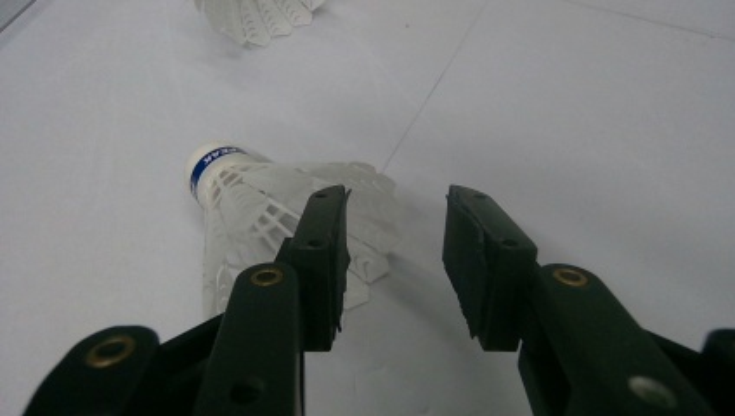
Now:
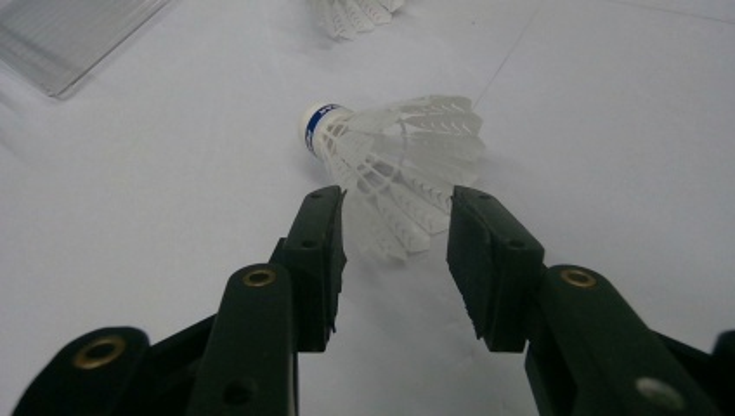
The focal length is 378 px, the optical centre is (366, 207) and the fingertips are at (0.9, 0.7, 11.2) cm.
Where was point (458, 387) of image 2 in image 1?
out of view
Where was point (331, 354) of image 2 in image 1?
out of view
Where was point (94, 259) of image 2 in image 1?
out of view
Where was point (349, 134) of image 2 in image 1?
[240, 187]
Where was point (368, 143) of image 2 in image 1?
[261, 200]
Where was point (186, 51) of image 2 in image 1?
[69, 57]
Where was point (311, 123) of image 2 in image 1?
[197, 170]
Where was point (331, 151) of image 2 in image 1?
[215, 205]
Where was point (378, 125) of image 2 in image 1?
[278, 186]
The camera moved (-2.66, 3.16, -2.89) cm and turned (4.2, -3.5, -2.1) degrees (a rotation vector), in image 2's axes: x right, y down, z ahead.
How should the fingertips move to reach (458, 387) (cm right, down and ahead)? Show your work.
In image 1: out of view, so can't triangulate
Estimated depth ≈ 12.8 cm
Right of the camera = (x − centre x) × depth / focal length = (458 − 366) × 12.8 / 378 = 3.1 cm
Down from the camera = (y − centre y) × depth / focal length = (387 − 207) × 12.8 / 378 = 6.1 cm
Offset = (right, down, depth) − fingertips = (3.1, 6.1, 12.8) − (0.9, 0.7, 11.2) = (2.2, 5.4, 1.6) cm
If I closed now, would that point be between the fingertips? no
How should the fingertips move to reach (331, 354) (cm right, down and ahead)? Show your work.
In image 1: out of view, so can't triangulate
Estimated depth ≈ 14.0 cm
Right of the camera = (x − centre x) × depth / focal length = (331 − 366) × 14.0 / 378 = -1.3 cm
Down from the camera = (y − centre y) × depth / focal length = (354 − 207) × 14.0 / 378 = 5.4 cm
Offset = (right, down, depth) − fingertips = (-1.3, 5.4, 14.0) − (0.9, 0.7, 11.2) = (-2.2, 4.7, 2.8) cm
If I closed now, would that point be between the fingertips? no
